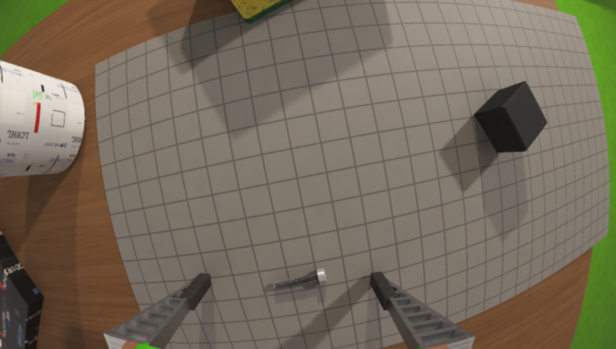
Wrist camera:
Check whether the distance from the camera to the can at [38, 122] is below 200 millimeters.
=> Yes
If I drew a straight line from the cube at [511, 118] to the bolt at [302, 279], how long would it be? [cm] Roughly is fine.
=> 16 centimeters
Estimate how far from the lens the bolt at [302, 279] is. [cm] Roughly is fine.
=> 15 centimeters
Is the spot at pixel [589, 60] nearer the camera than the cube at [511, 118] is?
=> No
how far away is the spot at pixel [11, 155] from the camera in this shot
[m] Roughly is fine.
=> 0.09 meters
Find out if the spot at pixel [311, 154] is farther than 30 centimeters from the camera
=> No
